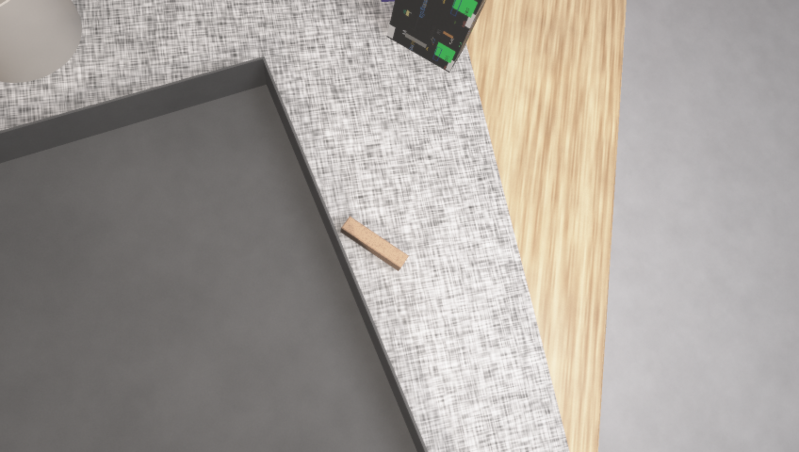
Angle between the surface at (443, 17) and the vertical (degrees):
0 degrees
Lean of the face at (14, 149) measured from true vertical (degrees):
0 degrees
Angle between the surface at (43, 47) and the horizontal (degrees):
90 degrees
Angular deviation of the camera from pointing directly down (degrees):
18 degrees
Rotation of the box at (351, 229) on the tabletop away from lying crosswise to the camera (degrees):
33 degrees
